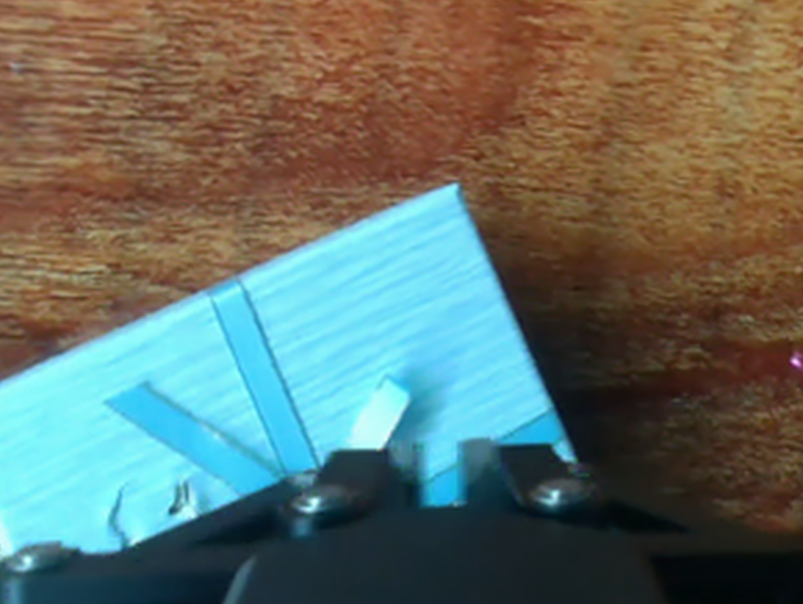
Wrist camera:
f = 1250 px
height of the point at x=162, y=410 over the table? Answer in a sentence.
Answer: It's 8.6 centimeters up.
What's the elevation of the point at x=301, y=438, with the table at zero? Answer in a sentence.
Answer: Its height is 7.8 centimeters.
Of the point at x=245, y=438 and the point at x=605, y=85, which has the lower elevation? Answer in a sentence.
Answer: It's the point at x=605, y=85.
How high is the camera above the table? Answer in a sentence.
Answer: It's 41.9 centimeters up.
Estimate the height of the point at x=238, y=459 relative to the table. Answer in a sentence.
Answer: Its height is 8.3 centimeters.
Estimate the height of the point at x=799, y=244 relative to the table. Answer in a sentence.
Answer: Its height is 0.0 centimeters.
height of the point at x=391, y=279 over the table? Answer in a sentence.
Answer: It's 6.6 centimeters up.
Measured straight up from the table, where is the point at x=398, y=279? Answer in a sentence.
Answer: Its height is 6.6 centimeters.
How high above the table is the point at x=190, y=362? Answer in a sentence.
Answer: It's 8.3 centimeters up.
